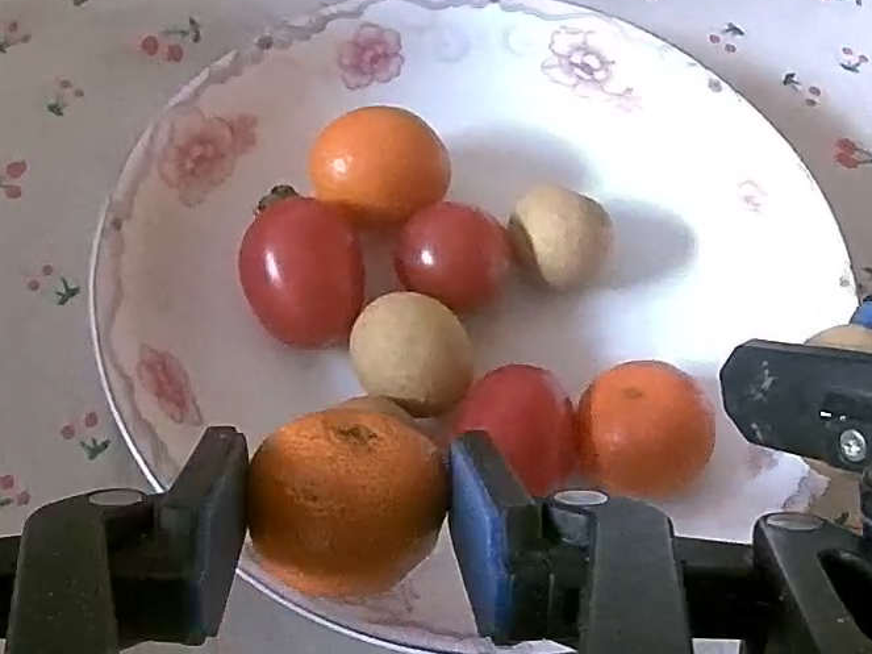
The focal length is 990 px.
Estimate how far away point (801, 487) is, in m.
0.20
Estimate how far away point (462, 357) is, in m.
0.22
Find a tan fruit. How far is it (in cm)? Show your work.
Pixel: (412, 357)
Opposite edges: (354, 325), (471, 378)
Size in pixels = √((471 − 354)² + (378 − 325)²) = 128 px
Physical size ≈ 2.9 cm
Distance from the camera = focal length × physical size ÷ size in pixels = 990 × 2.9 ÷ 128 = 22.4 cm
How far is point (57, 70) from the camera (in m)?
0.30
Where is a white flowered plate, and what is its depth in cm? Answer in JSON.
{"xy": [537, 90], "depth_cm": 28.4}
